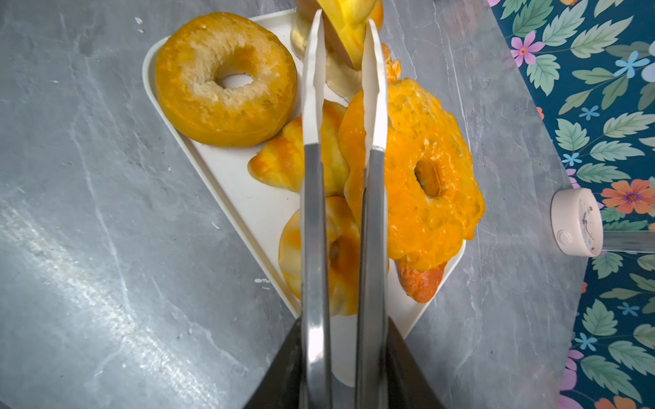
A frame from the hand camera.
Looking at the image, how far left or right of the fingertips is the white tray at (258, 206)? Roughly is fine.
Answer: 0.07 m left
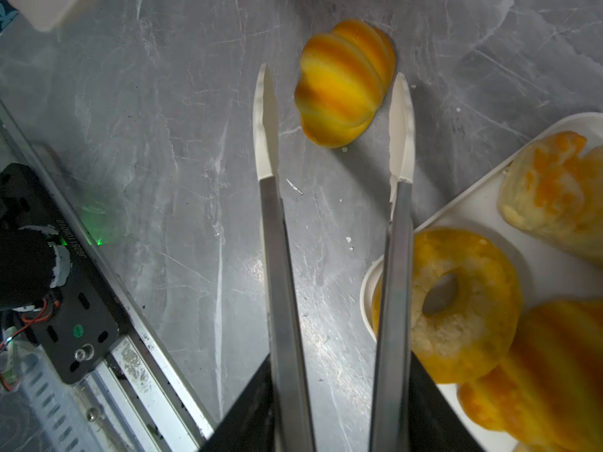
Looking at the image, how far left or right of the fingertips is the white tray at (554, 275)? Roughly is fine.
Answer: 0.15 m right
